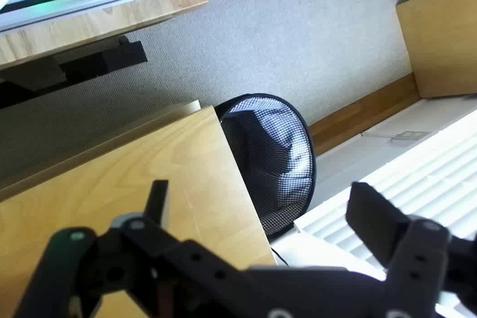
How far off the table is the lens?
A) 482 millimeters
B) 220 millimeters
A
